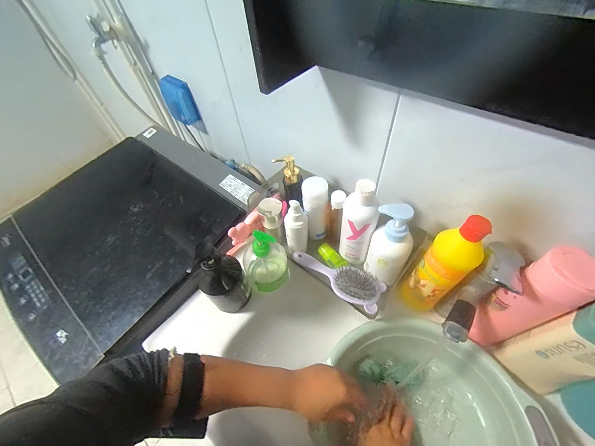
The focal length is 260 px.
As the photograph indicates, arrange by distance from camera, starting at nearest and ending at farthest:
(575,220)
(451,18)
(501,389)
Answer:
(451,18) < (575,220) < (501,389)

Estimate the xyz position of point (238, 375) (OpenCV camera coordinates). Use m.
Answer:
(-0.076, 0.199, 0.333)

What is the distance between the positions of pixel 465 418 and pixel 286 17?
2.170 feet

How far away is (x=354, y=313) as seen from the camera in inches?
22.69

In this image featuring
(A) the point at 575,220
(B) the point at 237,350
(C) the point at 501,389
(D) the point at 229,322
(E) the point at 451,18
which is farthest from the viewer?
(D) the point at 229,322

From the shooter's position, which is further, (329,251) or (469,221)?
(329,251)

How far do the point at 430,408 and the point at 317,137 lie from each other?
0.63 m

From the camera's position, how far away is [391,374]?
0.48 m

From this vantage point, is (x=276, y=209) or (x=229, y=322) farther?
(x=229, y=322)

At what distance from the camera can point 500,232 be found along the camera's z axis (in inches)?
14.53

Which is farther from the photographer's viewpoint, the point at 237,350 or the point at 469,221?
the point at 237,350

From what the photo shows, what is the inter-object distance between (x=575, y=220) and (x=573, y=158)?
3.08 inches

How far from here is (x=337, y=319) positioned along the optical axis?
1.885ft

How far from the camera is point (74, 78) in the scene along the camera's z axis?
1406 mm

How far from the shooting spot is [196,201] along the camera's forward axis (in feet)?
1.96

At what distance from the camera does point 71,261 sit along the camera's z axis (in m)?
0.56

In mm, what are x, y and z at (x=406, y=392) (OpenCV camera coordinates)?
(198, 307, 462)

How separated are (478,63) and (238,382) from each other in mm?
481

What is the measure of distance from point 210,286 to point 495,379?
46.1 cm

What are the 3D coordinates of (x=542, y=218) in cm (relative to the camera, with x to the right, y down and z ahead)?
(32.1, -0.5, 33.4)

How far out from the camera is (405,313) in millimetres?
500

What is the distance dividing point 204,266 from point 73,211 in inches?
25.44

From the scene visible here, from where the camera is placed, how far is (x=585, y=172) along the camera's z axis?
0.965 ft
